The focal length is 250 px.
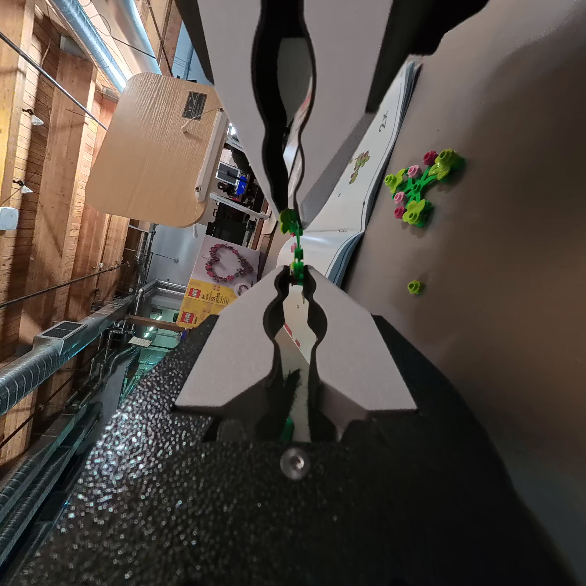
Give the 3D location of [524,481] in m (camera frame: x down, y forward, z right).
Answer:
(0.059, 0.077, 0.072)

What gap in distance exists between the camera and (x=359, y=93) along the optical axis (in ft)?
0.26

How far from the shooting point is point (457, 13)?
79mm

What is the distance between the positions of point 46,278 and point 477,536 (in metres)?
5.48

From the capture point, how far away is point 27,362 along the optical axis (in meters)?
3.03

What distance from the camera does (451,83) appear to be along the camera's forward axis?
14.8cm

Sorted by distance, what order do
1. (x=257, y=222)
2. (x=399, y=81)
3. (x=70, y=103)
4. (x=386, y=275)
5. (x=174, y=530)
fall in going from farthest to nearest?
(x=70, y=103) → (x=257, y=222) → (x=399, y=81) → (x=386, y=275) → (x=174, y=530)

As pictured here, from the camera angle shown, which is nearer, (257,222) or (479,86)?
(479,86)

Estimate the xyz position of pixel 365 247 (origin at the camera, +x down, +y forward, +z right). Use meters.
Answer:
(-0.036, 0.191, 0.056)

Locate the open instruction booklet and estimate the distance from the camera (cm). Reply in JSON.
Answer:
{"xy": [355, 203], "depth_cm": 21.3}

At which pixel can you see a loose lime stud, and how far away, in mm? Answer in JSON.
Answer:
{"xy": [415, 287], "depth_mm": 131}

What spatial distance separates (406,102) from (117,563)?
0.26 metres

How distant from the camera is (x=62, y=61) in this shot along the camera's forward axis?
10.938 feet

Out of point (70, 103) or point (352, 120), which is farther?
point (70, 103)

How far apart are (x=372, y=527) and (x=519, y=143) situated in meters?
0.14

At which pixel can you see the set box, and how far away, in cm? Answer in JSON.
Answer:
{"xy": [218, 279], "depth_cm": 53.1}

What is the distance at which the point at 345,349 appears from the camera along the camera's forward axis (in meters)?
0.08

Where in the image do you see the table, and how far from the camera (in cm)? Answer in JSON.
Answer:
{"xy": [507, 285], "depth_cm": 9.5}

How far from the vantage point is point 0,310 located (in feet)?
11.21

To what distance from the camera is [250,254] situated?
0.62m

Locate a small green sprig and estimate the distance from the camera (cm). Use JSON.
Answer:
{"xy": [297, 254], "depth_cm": 13.1}

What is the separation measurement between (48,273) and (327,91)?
5.40 m
